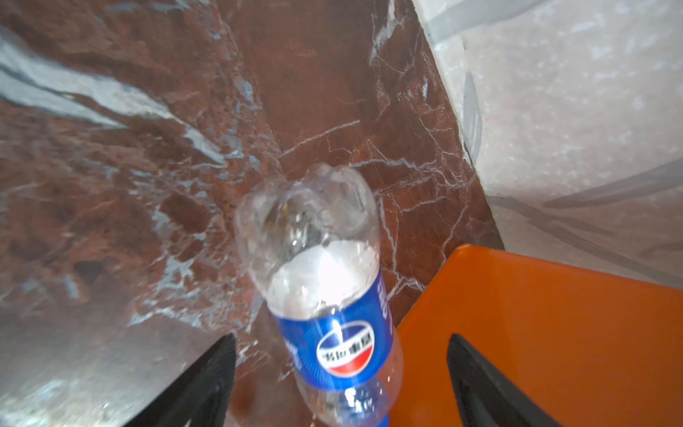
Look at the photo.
[request] Which is further into the scene, point 390,29 or the blue label at 334,349? Format: JSON
[reply] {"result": "point 390,29"}
[request] What depth does the camera see point 394,280 at, in centimeters? Format: JSON
[reply] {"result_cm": 20.3}
[request] Please report the distance between the lens and point 120,312. Answer in centimeters. Format: JSON
[reply] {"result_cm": 10.3}
[request] How far back from the lens is point 588,39, in centimeters? Format: JSON
[reply] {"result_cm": 15.5}
